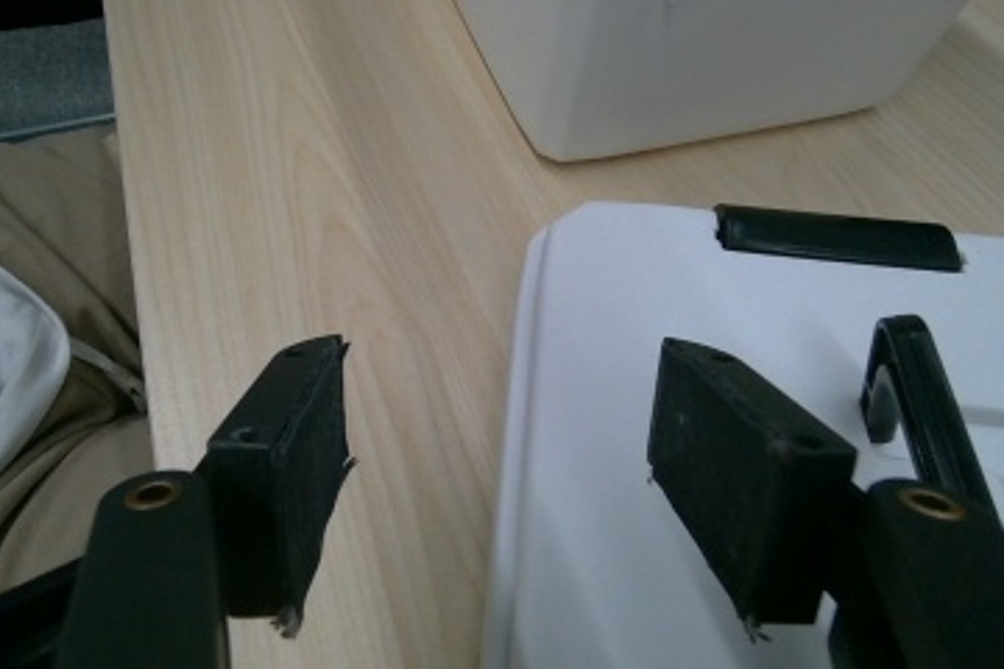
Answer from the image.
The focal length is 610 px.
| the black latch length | 7.0cm |
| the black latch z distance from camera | 18.2cm |
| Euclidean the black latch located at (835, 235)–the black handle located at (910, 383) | 8.4cm |
